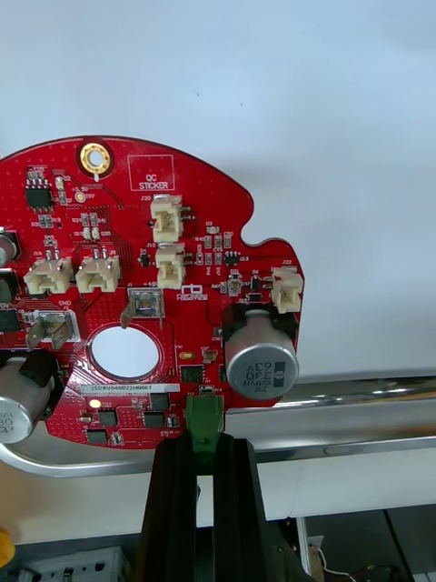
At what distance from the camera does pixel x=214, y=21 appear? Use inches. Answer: 4.8 in
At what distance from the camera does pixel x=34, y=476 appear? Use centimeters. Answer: 22.9 cm
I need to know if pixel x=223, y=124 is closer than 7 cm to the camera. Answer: no
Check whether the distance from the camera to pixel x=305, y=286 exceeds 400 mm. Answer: no
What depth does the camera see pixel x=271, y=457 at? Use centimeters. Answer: 19.2 cm
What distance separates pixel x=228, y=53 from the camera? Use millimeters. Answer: 127 mm
